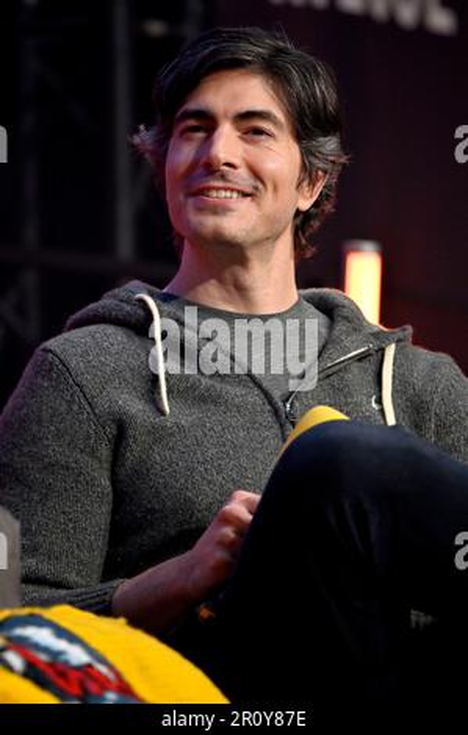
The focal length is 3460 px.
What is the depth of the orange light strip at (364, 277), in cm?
860.9
